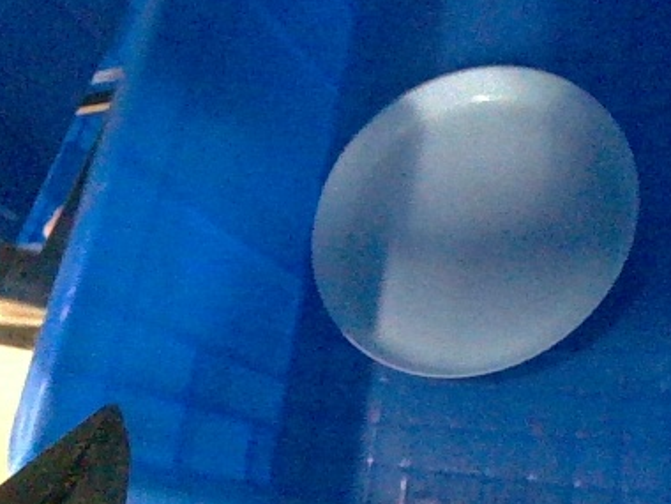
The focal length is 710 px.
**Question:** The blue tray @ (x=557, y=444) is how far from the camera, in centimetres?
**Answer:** ~32.9 centimetres.

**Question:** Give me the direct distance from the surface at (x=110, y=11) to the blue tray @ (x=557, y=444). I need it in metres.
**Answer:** ~0.585 metres.

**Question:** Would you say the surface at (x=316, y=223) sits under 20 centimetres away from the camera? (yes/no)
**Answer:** No.

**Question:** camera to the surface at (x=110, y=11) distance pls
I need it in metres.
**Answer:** ~0.694 metres.

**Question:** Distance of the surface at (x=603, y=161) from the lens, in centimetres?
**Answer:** ~36.0 centimetres.

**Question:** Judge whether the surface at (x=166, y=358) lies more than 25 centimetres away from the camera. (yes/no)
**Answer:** Yes.

